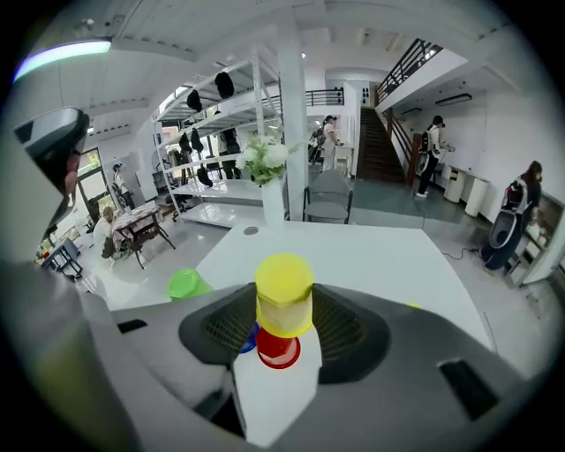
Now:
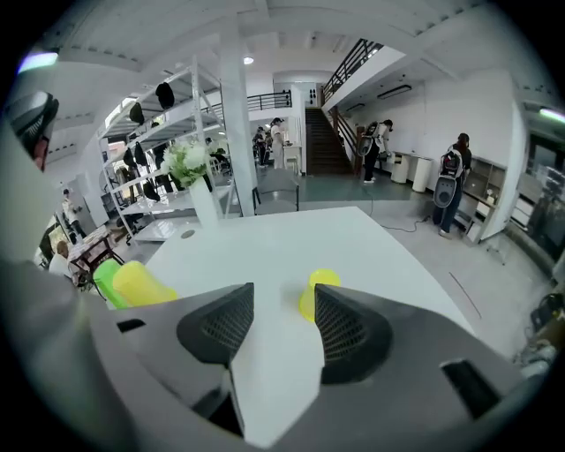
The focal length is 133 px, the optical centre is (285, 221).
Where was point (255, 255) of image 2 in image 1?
[329, 270]
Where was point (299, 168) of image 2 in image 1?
[349, 170]
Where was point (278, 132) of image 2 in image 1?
[332, 131]
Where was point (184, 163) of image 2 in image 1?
[264, 161]
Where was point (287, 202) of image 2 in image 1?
[338, 206]
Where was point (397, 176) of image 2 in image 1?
[451, 193]
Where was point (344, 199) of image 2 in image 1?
[395, 211]
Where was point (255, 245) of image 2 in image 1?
[328, 259]
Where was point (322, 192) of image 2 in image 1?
[372, 199]
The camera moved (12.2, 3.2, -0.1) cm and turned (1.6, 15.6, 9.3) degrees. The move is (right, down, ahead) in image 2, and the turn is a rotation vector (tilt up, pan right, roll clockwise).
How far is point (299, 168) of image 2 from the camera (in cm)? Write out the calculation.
In image 1: (349, 170)
Lens distortion: small
With the camera's turn undone = (349, 170) rotated by (-1.6, -15.6, -9.3) degrees = (301, 172)
Parallax in y = 172 - 168 = 4 px, too small to triangulate
Depth by eye ≈ 344.2 cm
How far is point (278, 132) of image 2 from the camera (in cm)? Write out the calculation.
In image 1: (332, 131)
Lens distortion: too large to triangulate
Depth by eye ≈ 283.4 cm
